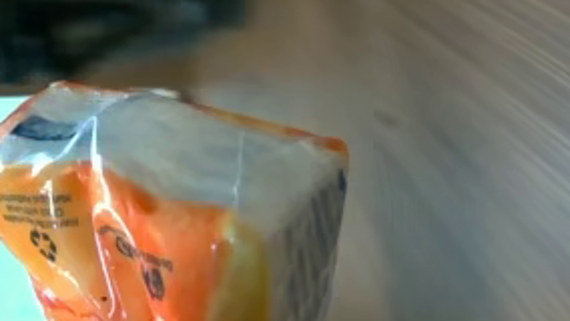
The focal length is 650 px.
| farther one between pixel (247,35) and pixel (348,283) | Pixel (247,35). |
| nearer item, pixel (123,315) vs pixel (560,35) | Pixel (123,315). |
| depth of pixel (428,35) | 29 cm. |
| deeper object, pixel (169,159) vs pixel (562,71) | Pixel (562,71). |
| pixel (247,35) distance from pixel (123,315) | 54 cm. |
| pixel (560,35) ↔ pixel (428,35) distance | 8 cm. |
